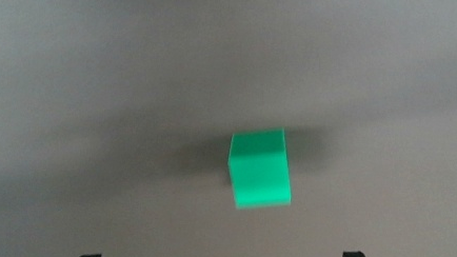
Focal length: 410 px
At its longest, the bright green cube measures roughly 4.8 cm.
